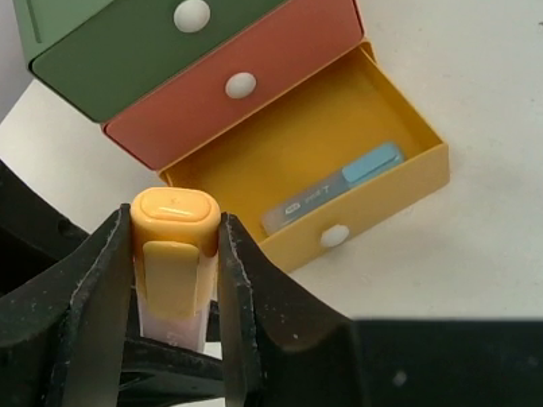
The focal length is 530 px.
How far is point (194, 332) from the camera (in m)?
0.17
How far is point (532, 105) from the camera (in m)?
0.38
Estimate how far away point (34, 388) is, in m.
0.06
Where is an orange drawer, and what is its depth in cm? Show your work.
Pixel: (314, 28)
Edge pixels: (129, 153), (355, 1)
Span in the image = √((355 - 129)² + (153 - 1)²) = 272 px
Real span ≈ 18.4 cm
Depth = focal length × real span / span in the image = 530 × 18.4 / 272 = 35.9 cm
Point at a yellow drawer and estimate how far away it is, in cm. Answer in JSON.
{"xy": [348, 109], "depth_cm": 43.8}
